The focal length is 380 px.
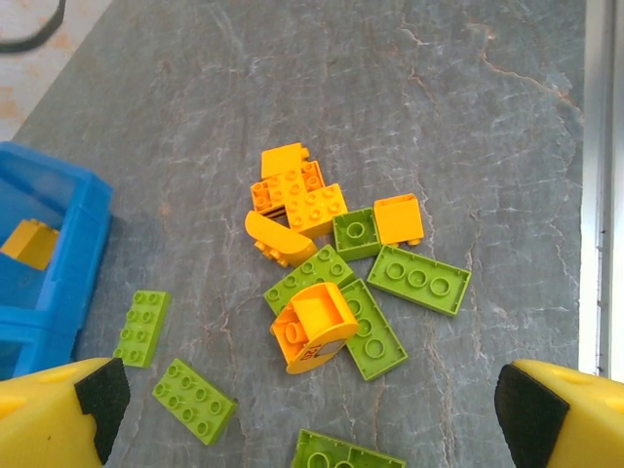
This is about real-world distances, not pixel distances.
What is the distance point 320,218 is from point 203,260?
118mm

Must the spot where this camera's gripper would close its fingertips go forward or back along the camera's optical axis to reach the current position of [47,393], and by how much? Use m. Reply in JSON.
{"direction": "back", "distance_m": 0.023}

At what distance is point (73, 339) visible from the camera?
320mm

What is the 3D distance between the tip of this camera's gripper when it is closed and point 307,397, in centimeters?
18.7

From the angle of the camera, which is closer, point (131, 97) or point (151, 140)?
point (151, 140)

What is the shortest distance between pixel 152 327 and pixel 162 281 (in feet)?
0.153

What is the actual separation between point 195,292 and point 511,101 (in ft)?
1.033

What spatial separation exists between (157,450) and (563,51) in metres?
0.462

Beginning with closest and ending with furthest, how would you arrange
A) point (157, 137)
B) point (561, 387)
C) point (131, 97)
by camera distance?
point (561, 387)
point (157, 137)
point (131, 97)

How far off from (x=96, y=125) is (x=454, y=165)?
452mm

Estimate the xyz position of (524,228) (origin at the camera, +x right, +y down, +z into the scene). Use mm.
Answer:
(154, -4, 271)

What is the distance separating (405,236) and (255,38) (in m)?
0.348

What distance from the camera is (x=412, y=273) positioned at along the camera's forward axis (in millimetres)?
271

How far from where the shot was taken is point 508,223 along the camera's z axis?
0.276 metres

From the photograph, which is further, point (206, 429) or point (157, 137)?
point (157, 137)

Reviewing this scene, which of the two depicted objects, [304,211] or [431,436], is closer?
[431,436]

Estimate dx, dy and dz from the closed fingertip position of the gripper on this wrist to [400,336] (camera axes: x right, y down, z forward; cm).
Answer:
(6.3, 3.5, 17.0)

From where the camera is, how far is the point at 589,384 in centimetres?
7.5

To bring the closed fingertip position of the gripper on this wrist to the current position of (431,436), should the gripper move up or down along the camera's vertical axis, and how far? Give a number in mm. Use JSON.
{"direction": "down", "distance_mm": 88}

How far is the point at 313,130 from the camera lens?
1.237ft

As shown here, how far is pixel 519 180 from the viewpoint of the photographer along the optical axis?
0.945 feet

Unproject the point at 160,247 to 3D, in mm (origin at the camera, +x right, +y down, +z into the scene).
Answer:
(-142, 12, 370)

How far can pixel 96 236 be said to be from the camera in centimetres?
36.1

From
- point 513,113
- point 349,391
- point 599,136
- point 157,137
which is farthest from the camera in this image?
point 157,137

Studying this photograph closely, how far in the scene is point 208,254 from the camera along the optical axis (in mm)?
347

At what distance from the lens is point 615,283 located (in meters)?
0.241

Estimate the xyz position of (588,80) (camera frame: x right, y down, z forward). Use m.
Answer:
(0.229, -0.126, 0.309)
